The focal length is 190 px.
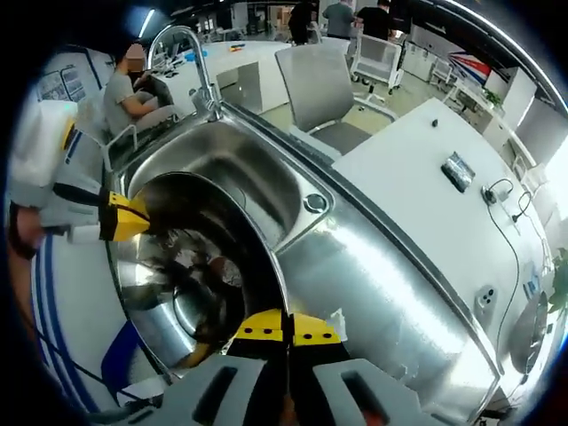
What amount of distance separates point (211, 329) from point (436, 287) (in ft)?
1.089

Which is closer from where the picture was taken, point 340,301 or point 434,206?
point 340,301

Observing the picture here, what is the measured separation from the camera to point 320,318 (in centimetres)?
22.6

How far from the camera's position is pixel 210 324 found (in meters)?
0.142

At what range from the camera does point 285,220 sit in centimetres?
42.9

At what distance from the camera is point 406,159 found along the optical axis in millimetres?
430

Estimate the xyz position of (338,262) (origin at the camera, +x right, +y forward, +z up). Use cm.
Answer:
(6.6, 26.4, -6.3)

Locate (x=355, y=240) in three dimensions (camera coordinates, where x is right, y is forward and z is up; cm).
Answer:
(9.6, 27.9, -3.4)

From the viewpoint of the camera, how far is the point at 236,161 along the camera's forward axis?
19.49 inches

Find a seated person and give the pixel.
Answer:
(133,89)

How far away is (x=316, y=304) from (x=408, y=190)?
0.334m

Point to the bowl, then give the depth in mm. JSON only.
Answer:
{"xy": [191, 275], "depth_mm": 160}

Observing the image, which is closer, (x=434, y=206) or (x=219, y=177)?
(x=434, y=206)

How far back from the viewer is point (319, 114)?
0.792 metres

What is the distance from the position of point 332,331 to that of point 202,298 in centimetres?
13.0

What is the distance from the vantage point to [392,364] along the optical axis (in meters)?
0.185

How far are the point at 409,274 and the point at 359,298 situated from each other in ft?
0.316

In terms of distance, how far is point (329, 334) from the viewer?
0.254 feet

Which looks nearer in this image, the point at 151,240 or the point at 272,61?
the point at 151,240
